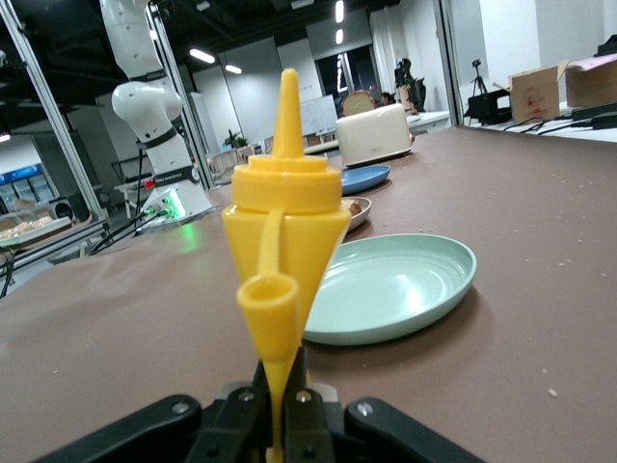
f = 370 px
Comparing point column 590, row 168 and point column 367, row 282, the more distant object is point column 590, row 168.
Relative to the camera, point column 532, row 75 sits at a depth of 1199 mm.
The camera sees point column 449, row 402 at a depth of 219 mm.
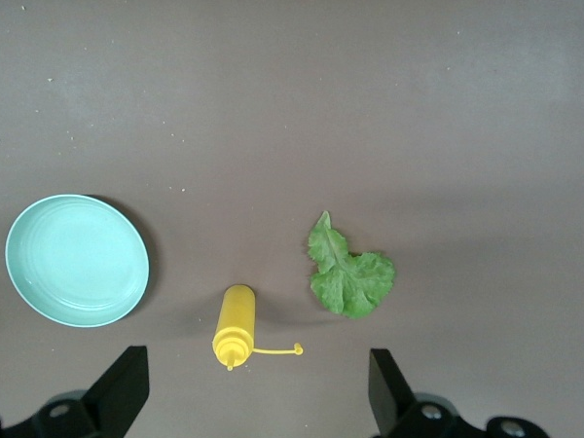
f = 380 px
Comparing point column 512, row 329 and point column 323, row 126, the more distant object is point column 512, row 329.
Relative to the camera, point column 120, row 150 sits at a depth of 516 mm.
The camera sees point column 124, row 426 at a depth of 127 mm.
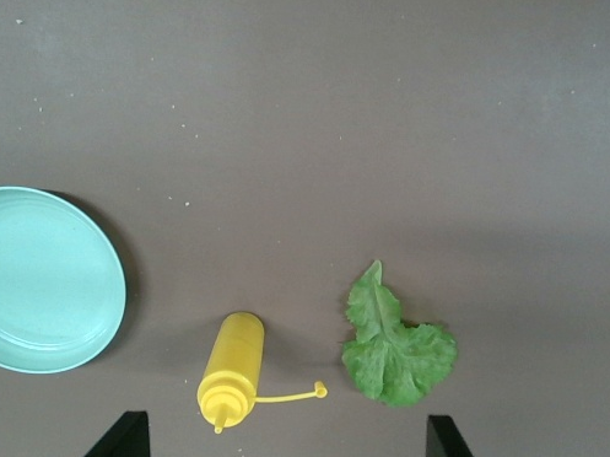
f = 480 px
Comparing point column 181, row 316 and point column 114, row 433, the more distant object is point column 181, row 316.
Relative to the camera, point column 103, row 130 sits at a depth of 478 mm.
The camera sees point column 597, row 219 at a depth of 487 mm.
